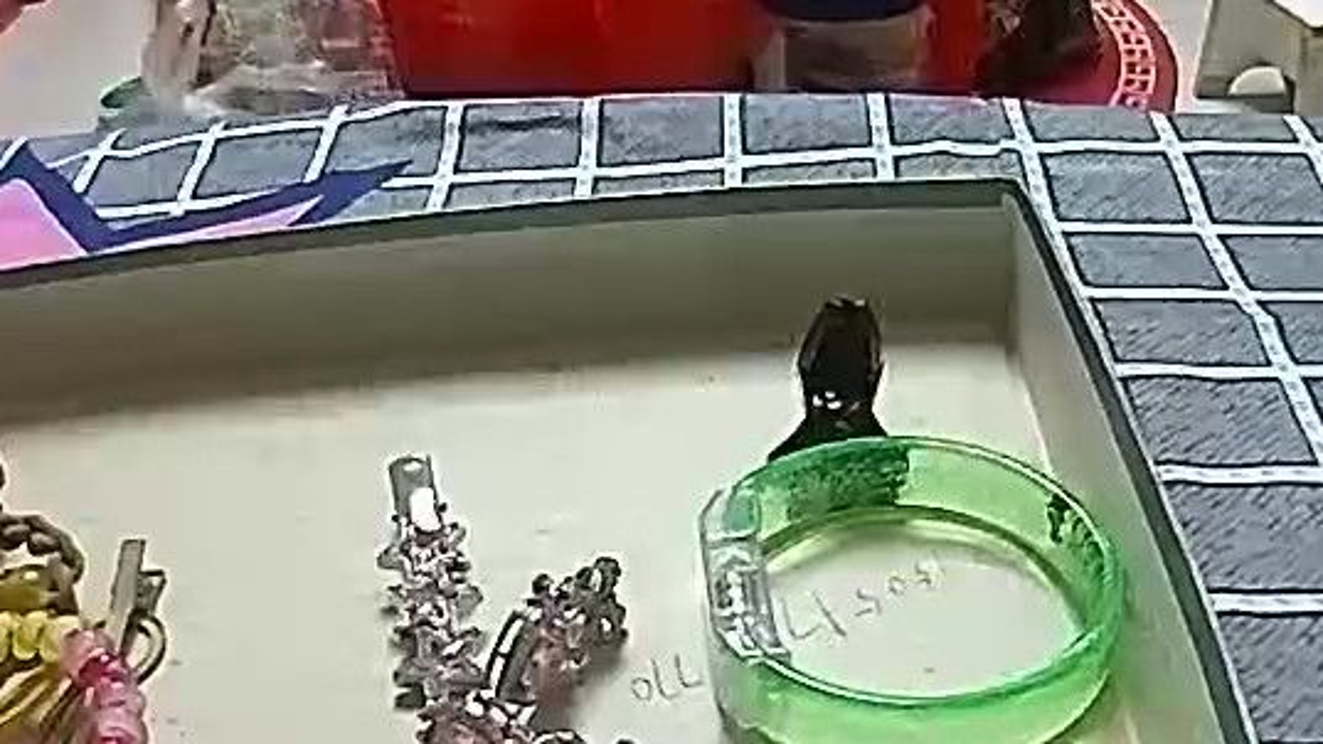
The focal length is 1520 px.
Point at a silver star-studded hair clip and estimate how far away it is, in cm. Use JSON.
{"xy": [489, 713], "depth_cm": 23.7}
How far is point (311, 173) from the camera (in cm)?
44.0
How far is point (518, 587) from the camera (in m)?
0.28
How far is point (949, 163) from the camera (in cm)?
41.5
